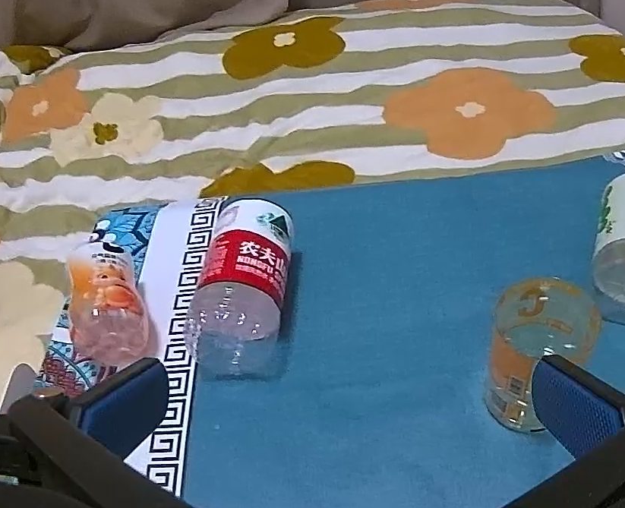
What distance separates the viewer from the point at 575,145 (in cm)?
79.4

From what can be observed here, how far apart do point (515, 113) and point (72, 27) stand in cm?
126.0

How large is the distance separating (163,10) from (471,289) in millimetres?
1281

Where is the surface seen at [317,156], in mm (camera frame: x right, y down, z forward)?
(6, -153, 879)

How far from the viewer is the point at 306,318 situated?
1.340 feet

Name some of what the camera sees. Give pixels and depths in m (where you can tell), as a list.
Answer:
- floral quilt (361, 71): 1.033 m
- orange-printed clear cup (536, 337)

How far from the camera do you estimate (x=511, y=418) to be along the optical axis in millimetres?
311

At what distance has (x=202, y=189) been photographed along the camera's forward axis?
0.87 meters

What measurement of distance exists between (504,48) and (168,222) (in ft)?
2.77

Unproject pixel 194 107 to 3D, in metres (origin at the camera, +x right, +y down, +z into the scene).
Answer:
(-0.230, -0.281, 1.056)

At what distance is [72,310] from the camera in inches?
14.69

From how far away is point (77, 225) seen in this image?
845 millimetres

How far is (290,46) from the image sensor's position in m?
1.13

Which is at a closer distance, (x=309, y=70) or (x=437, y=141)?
(x=437, y=141)

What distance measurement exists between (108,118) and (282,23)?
1.475ft

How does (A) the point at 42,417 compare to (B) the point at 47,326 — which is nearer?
(A) the point at 42,417

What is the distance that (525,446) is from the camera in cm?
31.0

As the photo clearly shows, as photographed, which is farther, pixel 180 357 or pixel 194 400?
pixel 180 357
